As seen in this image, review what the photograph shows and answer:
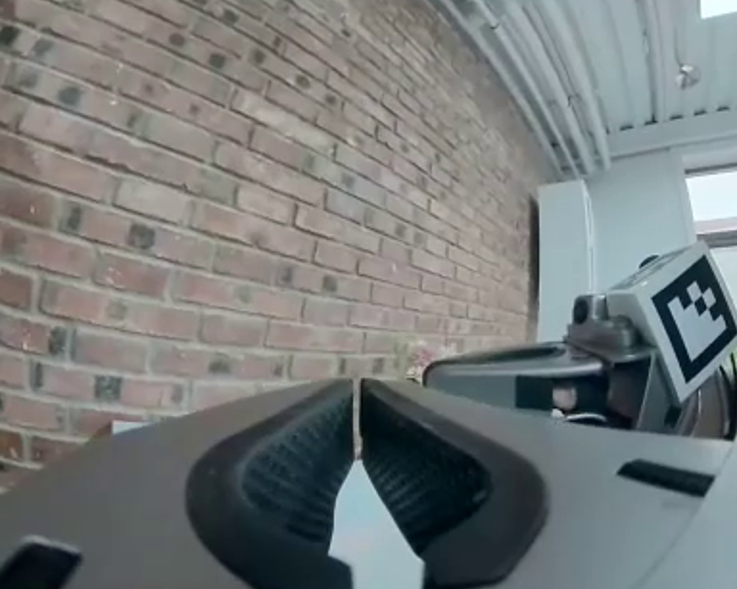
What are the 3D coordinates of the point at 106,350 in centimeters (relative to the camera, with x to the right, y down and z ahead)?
(-39.1, 10.1, 35.0)

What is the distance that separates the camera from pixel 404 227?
794mm

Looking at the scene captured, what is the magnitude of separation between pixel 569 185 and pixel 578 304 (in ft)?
5.629

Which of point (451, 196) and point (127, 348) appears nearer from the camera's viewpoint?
point (127, 348)

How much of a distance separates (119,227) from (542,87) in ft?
7.377

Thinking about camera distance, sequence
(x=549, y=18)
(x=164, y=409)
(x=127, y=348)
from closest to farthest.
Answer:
(x=127, y=348), (x=164, y=409), (x=549, y=18)

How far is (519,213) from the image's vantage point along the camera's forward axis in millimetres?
1465

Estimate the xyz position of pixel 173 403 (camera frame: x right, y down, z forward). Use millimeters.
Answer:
(-319, 194, 426)

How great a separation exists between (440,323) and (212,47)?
37.59 inches

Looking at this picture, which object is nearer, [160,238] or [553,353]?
[553,353]

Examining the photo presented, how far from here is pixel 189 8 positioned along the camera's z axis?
33.4cm

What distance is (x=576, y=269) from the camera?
1.380m

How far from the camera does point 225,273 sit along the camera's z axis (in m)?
0.473

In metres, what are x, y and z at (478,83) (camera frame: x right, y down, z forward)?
(0.576, -1.038, 1.172)

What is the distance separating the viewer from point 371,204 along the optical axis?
70.2 centimetres

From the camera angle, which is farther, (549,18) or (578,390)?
(549,18)

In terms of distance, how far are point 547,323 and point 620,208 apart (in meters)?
1.748

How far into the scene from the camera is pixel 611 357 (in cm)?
14.4

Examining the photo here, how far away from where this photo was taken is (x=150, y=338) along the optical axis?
397 mm

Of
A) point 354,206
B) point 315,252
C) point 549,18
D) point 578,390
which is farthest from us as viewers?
point 549,18

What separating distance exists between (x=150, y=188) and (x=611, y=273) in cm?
305.7

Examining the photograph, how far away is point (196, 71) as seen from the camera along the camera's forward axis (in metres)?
0.380

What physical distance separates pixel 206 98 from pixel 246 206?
0.218m
